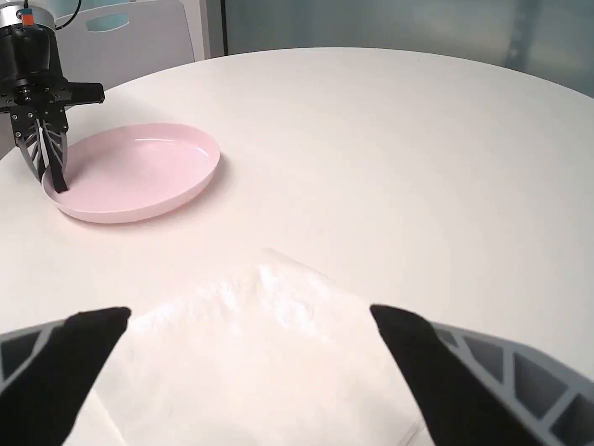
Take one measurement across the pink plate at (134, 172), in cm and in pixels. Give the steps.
Physical size ≈ 18.9 cm
Edge pixels: (45, 191), (219, 154)
Apparent size = √((219 − 45)² + (191 − 154)²) = 178 px
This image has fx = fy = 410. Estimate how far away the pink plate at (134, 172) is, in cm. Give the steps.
Distance = focal length × physical size / apparent size = 410 × 18.9 / 178 = 43.5 cm
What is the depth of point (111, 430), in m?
0.216
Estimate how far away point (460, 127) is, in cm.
51.0
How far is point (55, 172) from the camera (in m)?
0.415
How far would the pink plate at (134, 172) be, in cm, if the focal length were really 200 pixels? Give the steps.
Distance = focal length × physical size / apparent size = 200 × 18.9 / 178 = 21.2 cm
